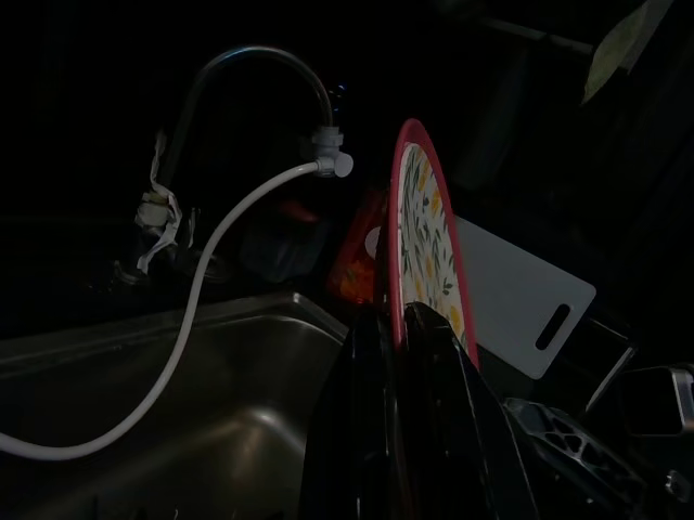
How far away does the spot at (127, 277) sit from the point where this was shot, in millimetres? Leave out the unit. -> 480
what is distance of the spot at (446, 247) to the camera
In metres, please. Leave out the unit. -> 0.236
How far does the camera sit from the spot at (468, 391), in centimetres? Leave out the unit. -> 7.4
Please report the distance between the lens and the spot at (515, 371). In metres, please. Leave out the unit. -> 0.767
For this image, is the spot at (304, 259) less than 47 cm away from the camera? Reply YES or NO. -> NO
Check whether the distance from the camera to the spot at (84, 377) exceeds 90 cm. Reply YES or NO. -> NO
